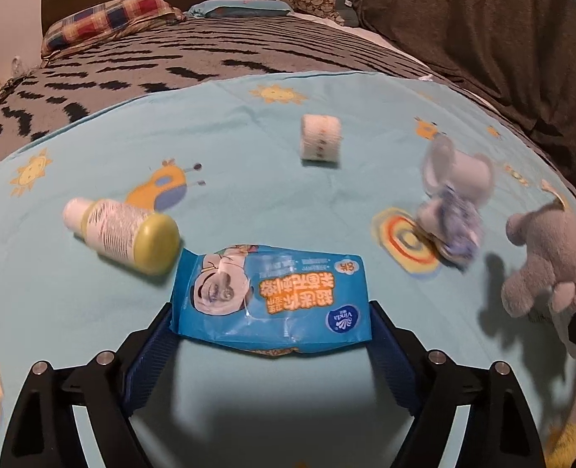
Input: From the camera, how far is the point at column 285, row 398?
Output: 91 mm
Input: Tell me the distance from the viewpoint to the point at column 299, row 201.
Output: 159 mm
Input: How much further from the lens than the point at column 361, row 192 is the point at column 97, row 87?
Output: 126 mm
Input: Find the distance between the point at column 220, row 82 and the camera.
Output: 275 mm
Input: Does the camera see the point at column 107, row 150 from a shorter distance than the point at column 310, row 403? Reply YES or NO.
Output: NO
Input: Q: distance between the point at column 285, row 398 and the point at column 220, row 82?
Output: 328 mm
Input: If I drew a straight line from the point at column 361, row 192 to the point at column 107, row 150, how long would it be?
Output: 215 mm
